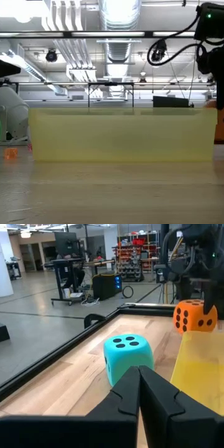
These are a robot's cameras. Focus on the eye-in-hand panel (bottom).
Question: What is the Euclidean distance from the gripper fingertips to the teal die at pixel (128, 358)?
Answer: Roughly 23.8 centimeters.

